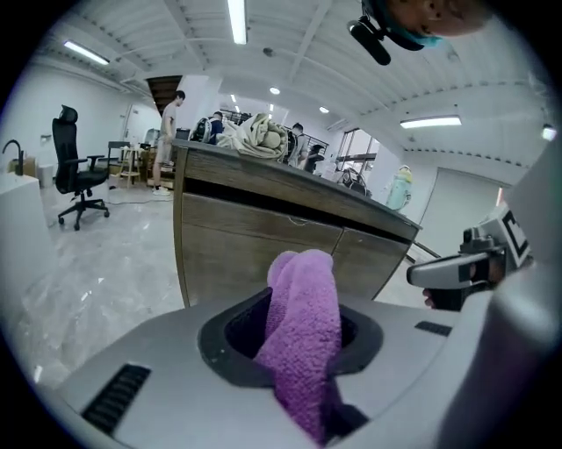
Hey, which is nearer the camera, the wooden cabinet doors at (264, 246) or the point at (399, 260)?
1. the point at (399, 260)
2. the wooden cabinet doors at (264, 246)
2
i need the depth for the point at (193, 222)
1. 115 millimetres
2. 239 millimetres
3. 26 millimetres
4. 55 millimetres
2
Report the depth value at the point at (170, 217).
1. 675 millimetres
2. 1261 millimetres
2
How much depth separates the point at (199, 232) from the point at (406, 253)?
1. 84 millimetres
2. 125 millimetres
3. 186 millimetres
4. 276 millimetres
3
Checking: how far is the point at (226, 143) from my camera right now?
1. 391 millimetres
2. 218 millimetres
2
